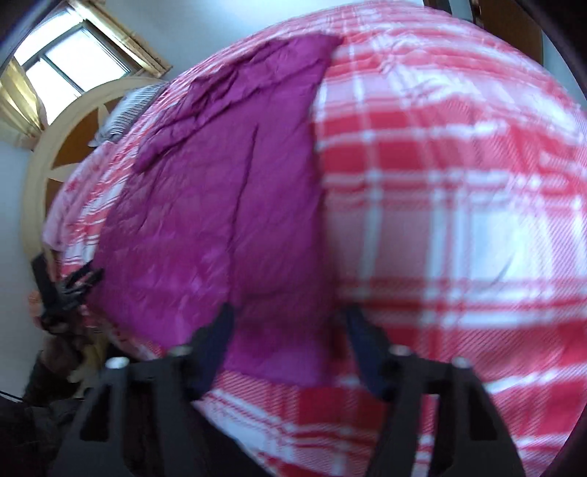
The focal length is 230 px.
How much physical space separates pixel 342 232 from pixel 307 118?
11.2 centimetres

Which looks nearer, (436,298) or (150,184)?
(436,298)

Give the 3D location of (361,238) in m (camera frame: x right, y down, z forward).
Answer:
(0.040, -0.006, 0.116)

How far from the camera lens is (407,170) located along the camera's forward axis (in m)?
0.115

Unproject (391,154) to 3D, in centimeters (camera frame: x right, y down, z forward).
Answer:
(6.7, -6.1, 12.4)

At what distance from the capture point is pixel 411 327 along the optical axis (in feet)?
0.303

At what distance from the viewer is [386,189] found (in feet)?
0.387

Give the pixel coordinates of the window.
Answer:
(66, 63)

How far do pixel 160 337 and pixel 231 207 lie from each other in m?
0.126

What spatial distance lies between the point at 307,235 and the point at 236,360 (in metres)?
0.088

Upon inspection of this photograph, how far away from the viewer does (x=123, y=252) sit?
9.27 inches

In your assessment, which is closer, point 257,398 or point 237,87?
point 257,398

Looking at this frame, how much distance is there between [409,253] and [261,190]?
0.102 meters

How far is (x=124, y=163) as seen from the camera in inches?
21.00

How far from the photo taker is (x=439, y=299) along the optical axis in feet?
0.292

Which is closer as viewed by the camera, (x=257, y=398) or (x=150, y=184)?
(x=257, y=398)

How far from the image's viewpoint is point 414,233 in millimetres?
103

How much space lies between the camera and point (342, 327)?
110 millimetres
